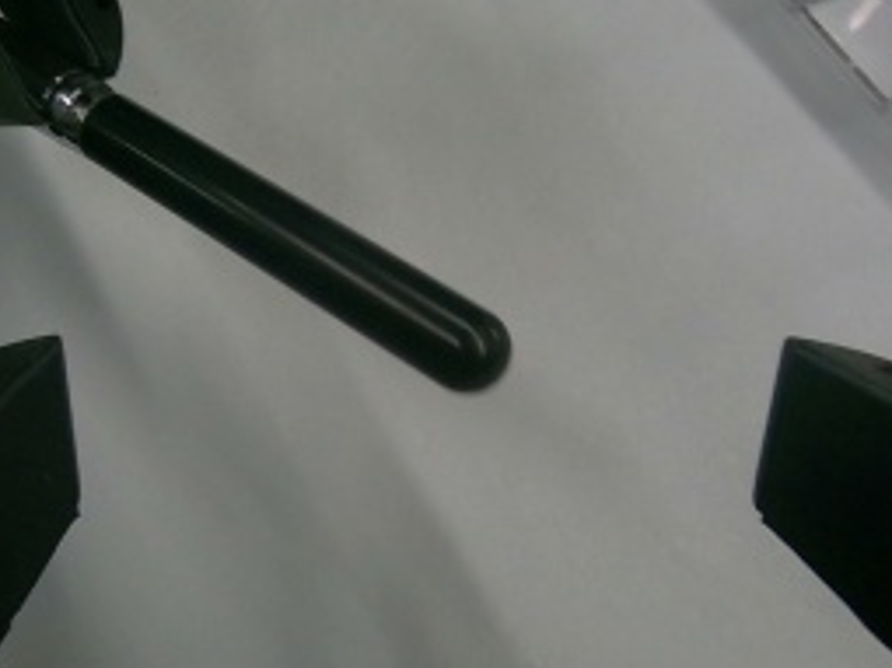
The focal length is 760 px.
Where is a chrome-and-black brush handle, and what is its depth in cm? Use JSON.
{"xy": [390, 302], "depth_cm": 10.3}
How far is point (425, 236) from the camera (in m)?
0.199
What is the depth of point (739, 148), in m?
0.215
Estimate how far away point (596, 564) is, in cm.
17.2
